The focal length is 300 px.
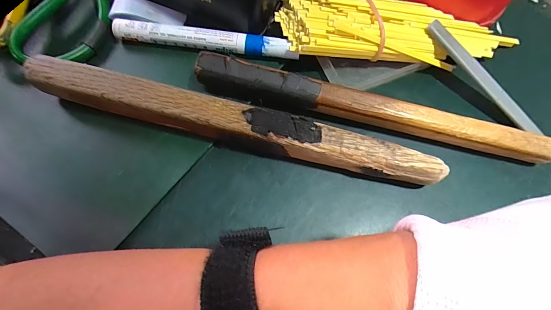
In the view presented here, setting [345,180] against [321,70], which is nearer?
[345,180]

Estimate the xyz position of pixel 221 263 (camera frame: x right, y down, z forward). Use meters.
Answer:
(-0.022, 0.044, 0.122)

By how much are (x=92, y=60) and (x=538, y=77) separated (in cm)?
36.8

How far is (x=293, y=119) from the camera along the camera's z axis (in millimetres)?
196

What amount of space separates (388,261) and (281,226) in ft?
0.330

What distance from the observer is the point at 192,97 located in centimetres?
19.8

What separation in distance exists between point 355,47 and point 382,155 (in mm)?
87

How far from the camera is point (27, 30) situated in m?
0.235

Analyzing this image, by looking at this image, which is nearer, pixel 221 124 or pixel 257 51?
pixel 221 124

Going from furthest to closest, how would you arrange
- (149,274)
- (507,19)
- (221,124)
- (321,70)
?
(507,19), (321,70), (221,124), (149,274)

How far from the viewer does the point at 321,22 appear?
0.224 meters

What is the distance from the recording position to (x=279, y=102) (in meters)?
0.224

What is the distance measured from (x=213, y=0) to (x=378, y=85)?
14.2 centimetres

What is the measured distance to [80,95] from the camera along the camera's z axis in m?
0.203

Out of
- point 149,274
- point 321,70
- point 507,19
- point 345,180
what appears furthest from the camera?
point 507,19

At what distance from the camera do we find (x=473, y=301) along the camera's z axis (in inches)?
3.77

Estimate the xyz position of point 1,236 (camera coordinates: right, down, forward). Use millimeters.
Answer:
(-177, 53, 196)

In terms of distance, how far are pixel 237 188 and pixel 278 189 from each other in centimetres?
2.8

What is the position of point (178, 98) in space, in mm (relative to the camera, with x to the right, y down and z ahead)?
(-63, -37, 198)

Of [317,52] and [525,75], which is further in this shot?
[525,75]

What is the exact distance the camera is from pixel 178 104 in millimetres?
196

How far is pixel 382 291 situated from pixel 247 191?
0.124 meters

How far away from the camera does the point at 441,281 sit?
0.099 m
